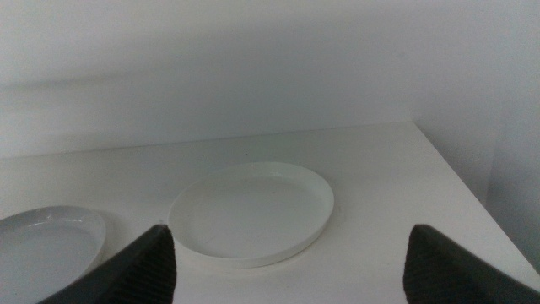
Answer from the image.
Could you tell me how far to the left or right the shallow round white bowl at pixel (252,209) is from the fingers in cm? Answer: 2.6 centimeters to the left.
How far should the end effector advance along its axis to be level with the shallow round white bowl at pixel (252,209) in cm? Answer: 29.9 centimeters.
